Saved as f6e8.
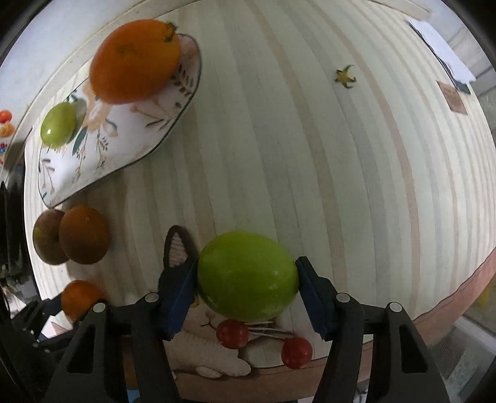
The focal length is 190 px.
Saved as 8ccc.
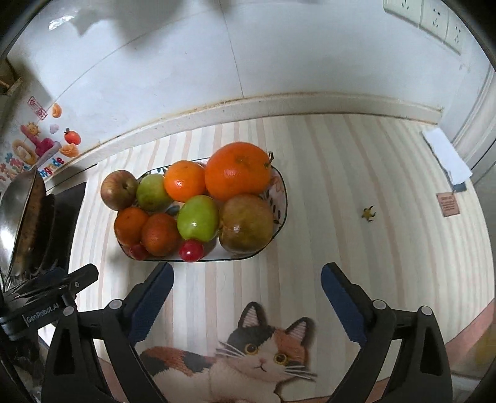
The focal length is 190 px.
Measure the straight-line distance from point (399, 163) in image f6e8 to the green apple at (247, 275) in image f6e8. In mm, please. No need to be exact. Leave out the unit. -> 155
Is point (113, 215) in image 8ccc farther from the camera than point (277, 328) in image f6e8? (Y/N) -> Y
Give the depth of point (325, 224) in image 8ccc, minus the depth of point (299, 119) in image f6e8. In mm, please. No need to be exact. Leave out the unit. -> 107
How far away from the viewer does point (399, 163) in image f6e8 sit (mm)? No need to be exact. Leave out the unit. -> 124
